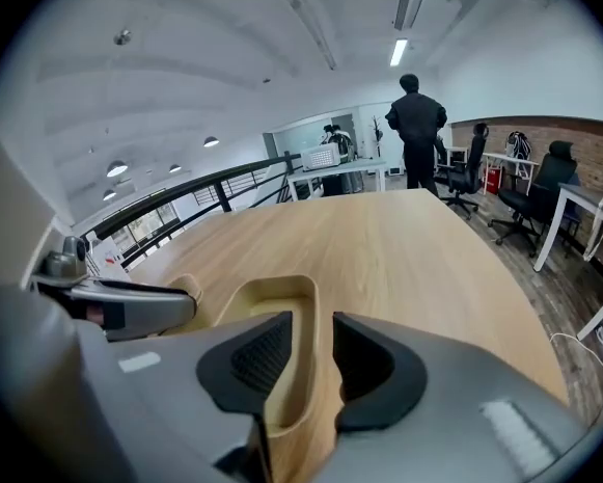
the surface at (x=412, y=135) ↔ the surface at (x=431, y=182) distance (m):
0.61
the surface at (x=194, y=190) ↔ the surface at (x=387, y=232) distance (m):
1.17
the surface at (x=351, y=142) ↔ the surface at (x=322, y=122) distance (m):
4.33
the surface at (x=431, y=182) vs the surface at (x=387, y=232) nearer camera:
surface at (x=387, y=232)
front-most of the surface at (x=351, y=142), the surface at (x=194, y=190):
surface at (x=194, y=190)
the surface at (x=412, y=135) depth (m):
1.22
